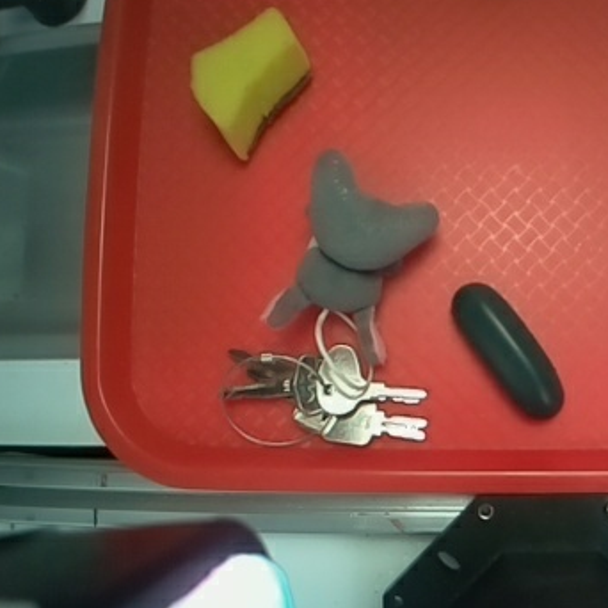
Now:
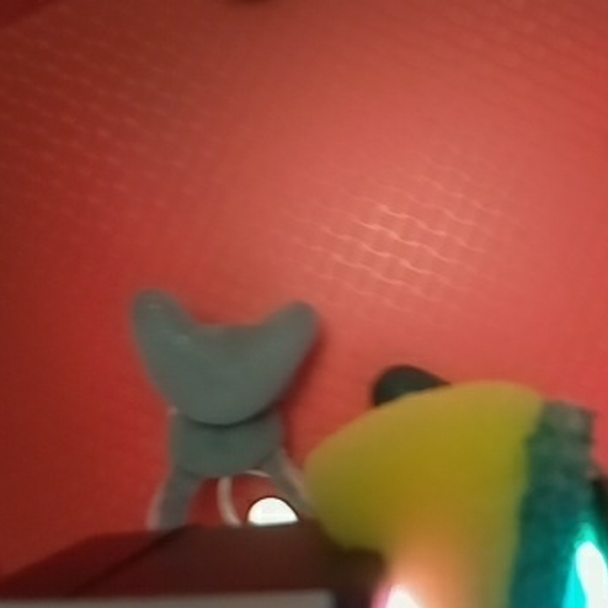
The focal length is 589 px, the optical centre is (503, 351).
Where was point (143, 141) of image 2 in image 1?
[364, 55]
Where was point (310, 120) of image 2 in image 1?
[488, 84]
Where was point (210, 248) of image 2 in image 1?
[380, 148]
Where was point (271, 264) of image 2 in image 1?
[418, 176]
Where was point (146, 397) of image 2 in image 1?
[291, 236]
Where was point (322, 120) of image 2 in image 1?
[497, 87]
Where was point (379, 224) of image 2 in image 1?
[508, 178]
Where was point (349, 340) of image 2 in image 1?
[452, 253]
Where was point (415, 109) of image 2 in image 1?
[568, 104]
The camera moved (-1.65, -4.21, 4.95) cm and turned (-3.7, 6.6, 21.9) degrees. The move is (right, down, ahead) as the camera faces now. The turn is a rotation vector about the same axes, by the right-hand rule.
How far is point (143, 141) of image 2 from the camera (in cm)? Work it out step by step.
In image 1: (364, 55)
Lens distortion: too large to triangulate
Depth ~ 21.6 cm
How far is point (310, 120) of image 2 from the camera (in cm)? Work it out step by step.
In image 1: (488, 84)
Lens distortion: small
Without the rotation = (488, 84) rotated by (3.7, -6.6, -21.9) degrees = (308, 71)
Disparity in y = 71 - 120 = -49 px
Pixels from centre = 71 - 351 = -280 px
Depth = (focal length * move down - pixels from centre * move ahead) / disparity = (589 * (-4.21) - (-280) * 4.95) / (-49) = (-2479.69 - (-1386)) / (-49) = -1093.69 / (-49) = 22.3 cm
